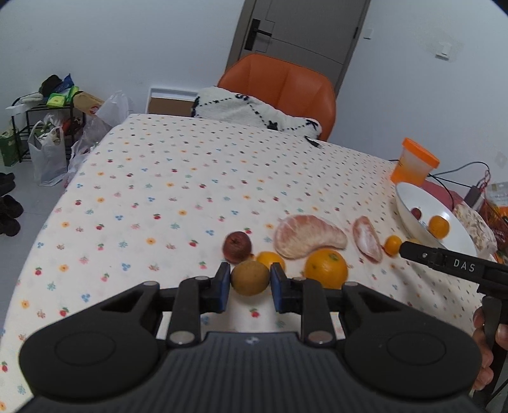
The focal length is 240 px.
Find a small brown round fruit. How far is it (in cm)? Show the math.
Pixel: (249, 275)
Opposite edges: (250, 260), (250, 295)
Size in the image = 295 - 260 = 35 px
Real size ≈ 2.2 cm
Distance from the camera = focal length * real size / size in the image = 240 * 2.2 / 35 = 15.1 cm
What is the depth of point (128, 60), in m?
1.151
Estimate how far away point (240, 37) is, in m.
1.212
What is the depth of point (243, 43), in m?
1.244
